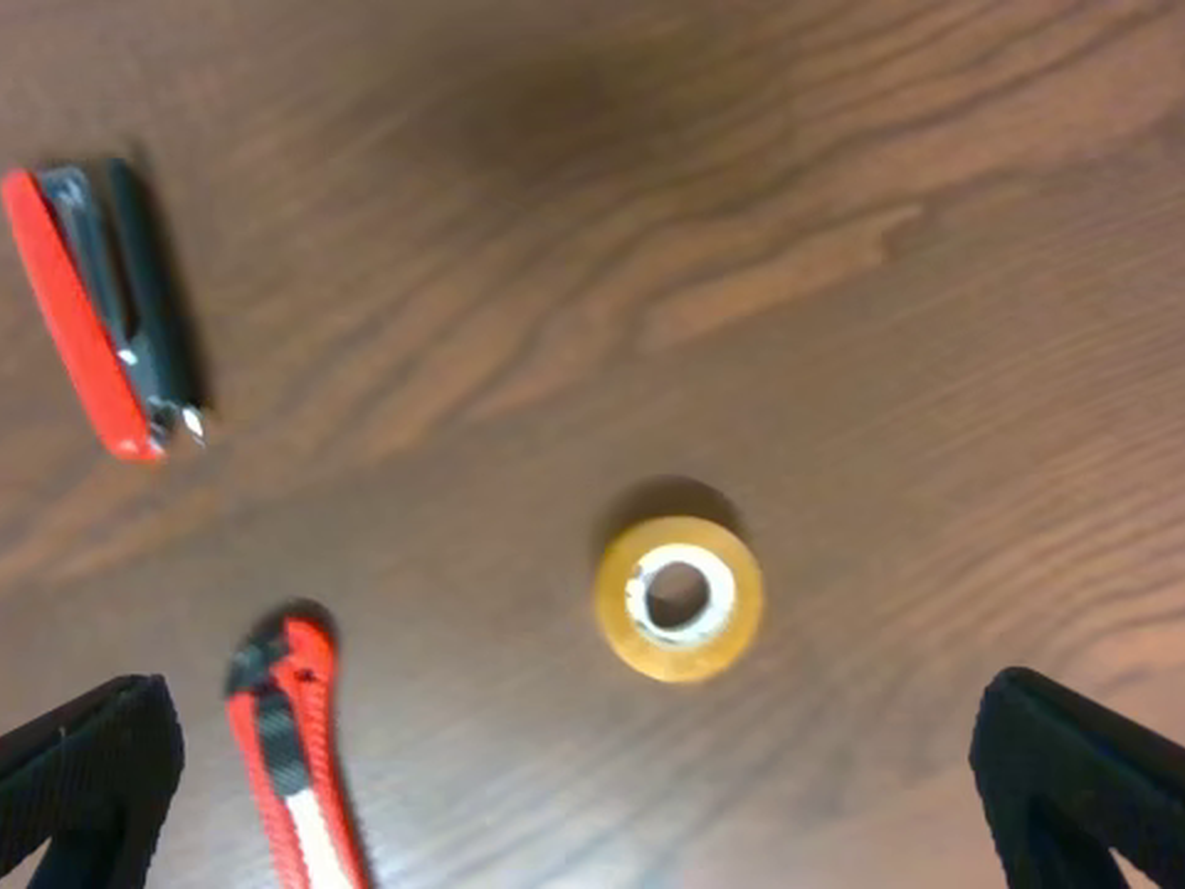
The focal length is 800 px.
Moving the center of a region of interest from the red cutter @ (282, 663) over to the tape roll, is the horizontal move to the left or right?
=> right
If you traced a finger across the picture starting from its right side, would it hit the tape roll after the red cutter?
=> no
